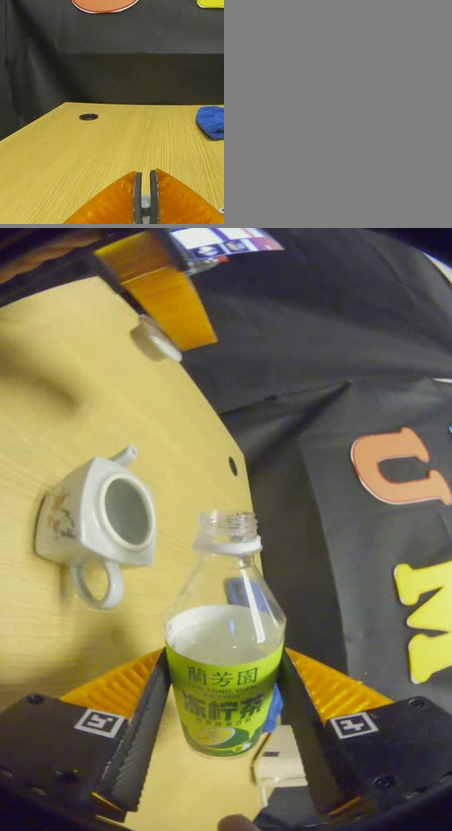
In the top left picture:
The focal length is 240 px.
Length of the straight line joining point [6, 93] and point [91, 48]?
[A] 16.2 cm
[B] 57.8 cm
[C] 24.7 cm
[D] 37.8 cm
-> [D] 37.8 cm
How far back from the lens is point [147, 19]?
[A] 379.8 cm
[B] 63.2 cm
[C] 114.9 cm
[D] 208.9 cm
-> [B] 63.2 cm
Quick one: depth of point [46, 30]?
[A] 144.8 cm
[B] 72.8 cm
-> [B] 72.8 cm
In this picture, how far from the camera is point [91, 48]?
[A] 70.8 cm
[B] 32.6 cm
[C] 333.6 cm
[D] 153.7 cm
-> [A] 70.8 cm
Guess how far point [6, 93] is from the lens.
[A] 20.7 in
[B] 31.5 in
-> [B] 31.5 in
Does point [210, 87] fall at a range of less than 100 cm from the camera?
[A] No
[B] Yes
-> [B] Yes
